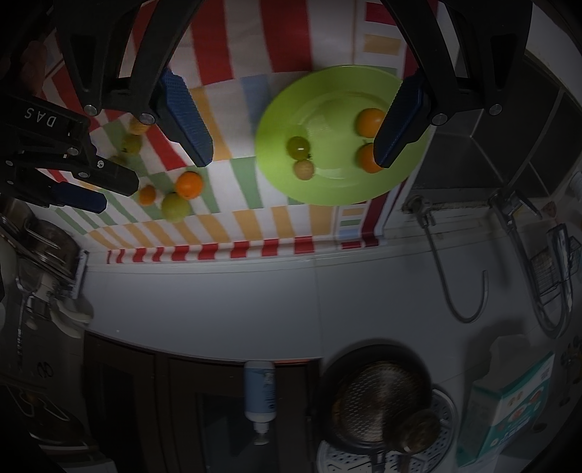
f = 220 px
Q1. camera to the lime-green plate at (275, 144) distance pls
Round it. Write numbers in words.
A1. twenty-five centimetres

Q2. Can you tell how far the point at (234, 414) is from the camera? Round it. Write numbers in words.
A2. thirty-six centimetres

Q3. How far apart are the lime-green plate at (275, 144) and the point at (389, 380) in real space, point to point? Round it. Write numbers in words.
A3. forty centimetres

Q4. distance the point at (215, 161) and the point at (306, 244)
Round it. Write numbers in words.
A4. twenty-six centimetres

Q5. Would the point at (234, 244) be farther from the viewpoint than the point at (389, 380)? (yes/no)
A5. yes

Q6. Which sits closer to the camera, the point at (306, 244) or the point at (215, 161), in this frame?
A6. the point at (215, 161)

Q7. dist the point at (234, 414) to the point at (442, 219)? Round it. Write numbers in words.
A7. sixty-seven centimetres

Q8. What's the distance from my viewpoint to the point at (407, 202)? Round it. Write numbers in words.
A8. forty centimetres

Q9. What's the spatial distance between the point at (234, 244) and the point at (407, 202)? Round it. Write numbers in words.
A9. thirty-seven centimetres

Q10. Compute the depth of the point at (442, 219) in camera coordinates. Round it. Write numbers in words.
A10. forty-five centimetres

